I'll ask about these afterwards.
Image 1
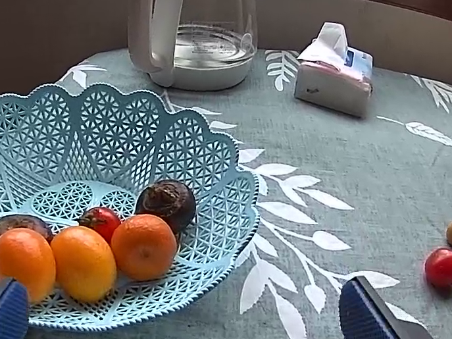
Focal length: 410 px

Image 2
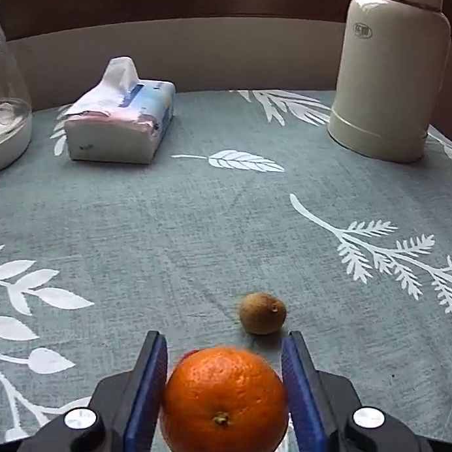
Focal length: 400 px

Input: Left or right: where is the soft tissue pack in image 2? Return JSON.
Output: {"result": "left"}
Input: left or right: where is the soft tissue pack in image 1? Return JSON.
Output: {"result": "right"}
